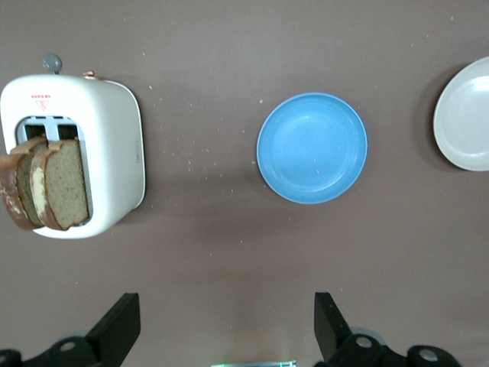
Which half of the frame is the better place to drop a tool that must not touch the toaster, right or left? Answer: right
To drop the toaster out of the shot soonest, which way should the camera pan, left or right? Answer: right
